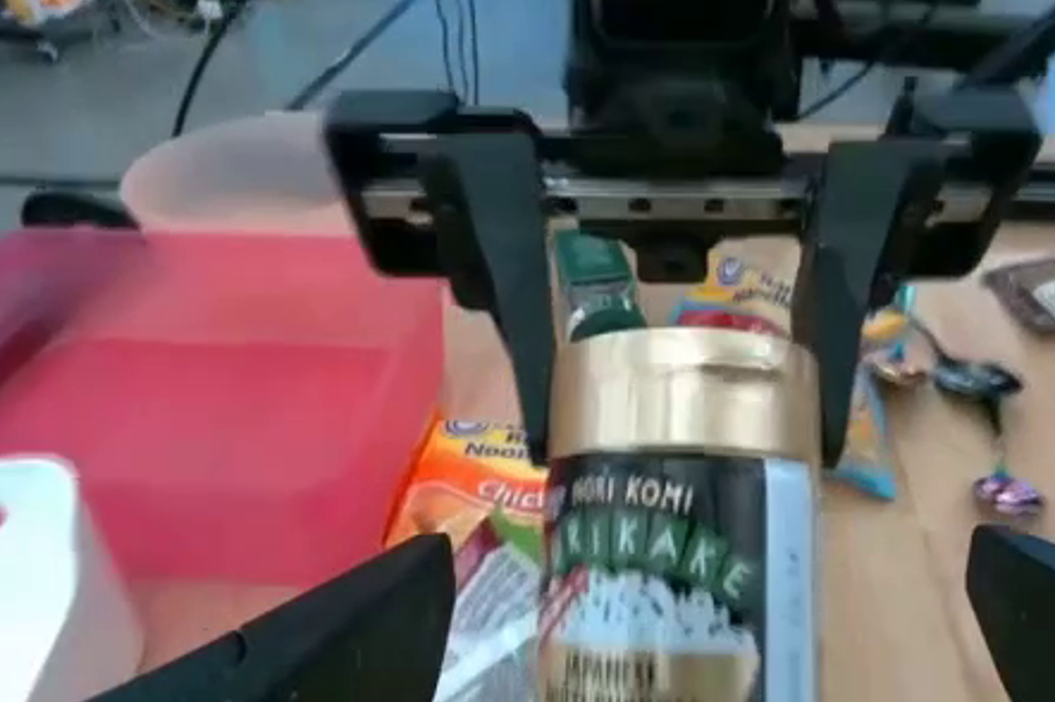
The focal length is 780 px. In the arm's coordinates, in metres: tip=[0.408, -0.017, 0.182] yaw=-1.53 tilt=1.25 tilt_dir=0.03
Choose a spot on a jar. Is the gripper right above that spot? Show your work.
Jar: at (664, 626)
Where the gripper would land: (688, 698)
Offset right in the image ≈ -0.004 m
Offset up in the image ≈ 0.010 m
Image right, in the arm's axes = (cos(yaw), sin(yaw)) = (cos(-1.53), sin(-1.53)) = (0.041, -0.999)
Image up, in the arm's axes = (-sin(yaw), cos(yaw)) = (0.999, 0.041)
Move = offset right × image right + offset up × image up = -0.004 × (0.041, -0.999) + 0.010 × (0.999, 0.041) = (0.010, 0.004) m
New position = tip + move = (0.408, -0.017) + (0.010, 0.004) = (0.418, -0.013) m
Length of the move = √(0.010² + 0.004²) = 0.011 m
Lined up (within 0.02 m)? 0.011 < 0.02, so yes
